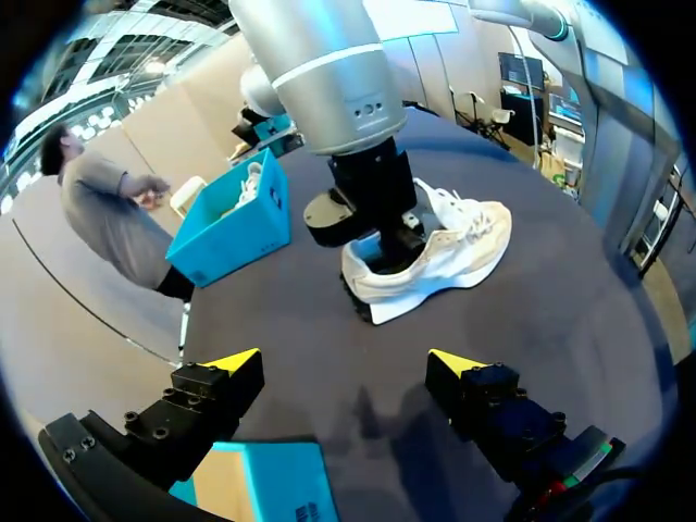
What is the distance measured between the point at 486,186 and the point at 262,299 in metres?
0.535

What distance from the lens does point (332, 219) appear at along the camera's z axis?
21.5 cm

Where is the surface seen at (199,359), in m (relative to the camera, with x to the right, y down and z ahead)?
(-0.316, 0.200, 0.395)

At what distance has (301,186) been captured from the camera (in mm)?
677

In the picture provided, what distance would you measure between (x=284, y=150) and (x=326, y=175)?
4.921 feet

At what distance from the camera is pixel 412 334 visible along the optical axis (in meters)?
0.299

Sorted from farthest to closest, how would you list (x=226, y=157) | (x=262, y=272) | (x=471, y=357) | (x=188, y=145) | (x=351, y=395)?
1. (x=226, y=157)
2. (x=188, y=145)
3. (x=262, y=272)
4. (x=351, y=395)
5. (x=471, y=357)

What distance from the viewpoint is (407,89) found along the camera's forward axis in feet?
5.450

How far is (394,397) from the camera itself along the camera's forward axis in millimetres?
254

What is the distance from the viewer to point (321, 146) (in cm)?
16.2

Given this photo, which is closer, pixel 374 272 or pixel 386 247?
pixel 386 247

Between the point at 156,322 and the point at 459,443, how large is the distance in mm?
1908

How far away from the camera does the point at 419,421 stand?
22.4cm

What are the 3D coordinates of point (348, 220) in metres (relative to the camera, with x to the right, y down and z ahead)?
(0.003, -0.043, 0.210)

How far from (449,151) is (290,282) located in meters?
0.544

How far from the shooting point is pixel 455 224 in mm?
249

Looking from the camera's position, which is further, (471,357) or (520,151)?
(520,151)

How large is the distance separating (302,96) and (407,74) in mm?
2278

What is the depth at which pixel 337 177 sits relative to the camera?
0.709 ft

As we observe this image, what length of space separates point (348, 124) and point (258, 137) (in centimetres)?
195.7

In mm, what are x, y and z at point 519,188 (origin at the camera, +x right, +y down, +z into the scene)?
(383, -173, 380)

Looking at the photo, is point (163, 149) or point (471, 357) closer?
point (471, 357)

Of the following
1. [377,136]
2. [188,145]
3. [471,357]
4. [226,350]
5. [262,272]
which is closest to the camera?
[377,136]
